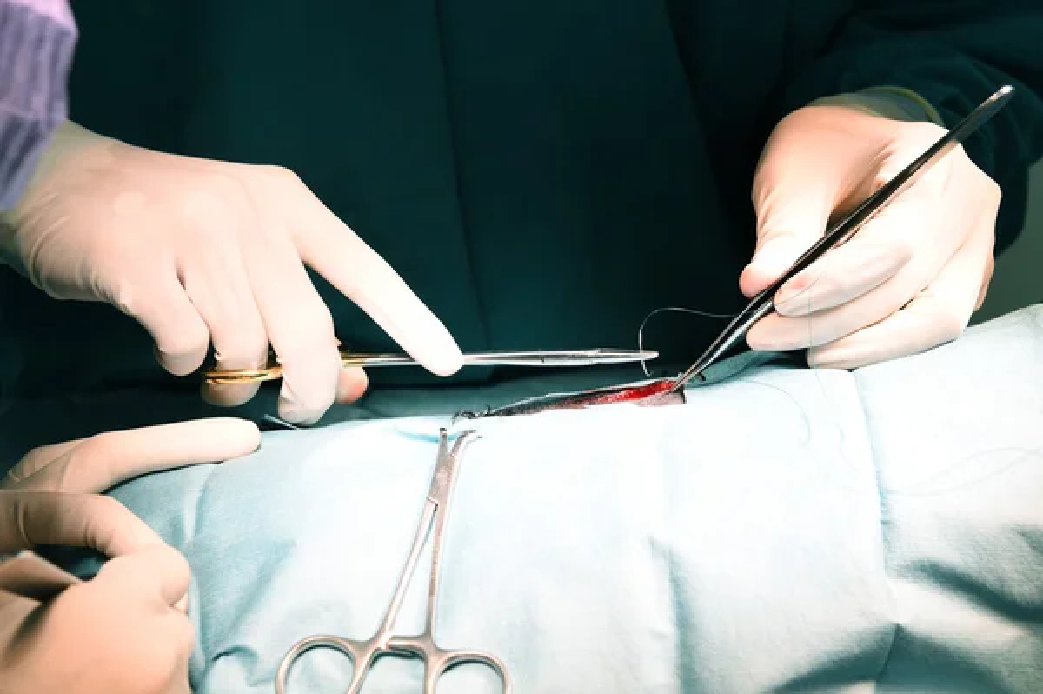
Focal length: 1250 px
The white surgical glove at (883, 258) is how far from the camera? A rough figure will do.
477 mm.
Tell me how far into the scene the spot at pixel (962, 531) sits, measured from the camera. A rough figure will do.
Roughly 412 mm.
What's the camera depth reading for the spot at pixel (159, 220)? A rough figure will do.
The spot at pixel (159, 220) sits about 469 mm away.
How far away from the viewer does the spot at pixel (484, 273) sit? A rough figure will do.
Approximately 591 mm.
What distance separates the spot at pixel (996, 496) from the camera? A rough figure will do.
Close to 415 mm.
